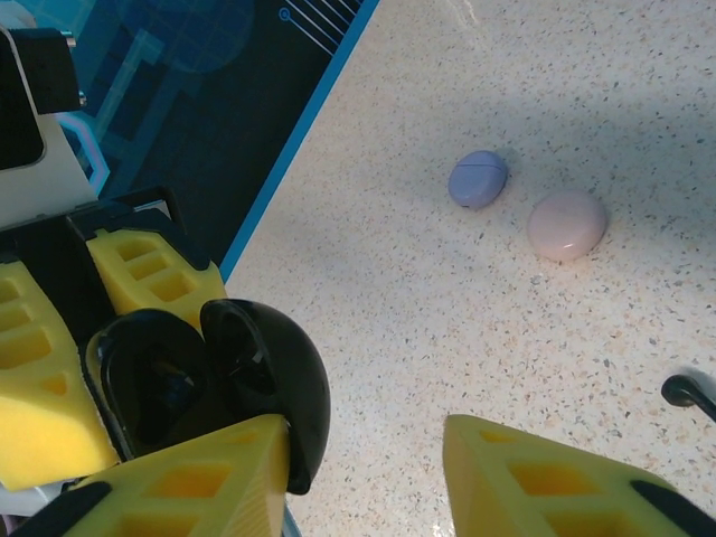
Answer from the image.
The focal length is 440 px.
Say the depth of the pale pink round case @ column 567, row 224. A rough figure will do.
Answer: 28 cm.
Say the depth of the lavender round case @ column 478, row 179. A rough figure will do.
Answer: 35 cm.
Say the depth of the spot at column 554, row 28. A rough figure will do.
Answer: 37 cm.
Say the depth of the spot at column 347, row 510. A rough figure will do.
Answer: 35 cm.
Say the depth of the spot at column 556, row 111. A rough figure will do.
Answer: 34 cm.
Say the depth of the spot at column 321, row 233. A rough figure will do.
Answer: 53 cm.
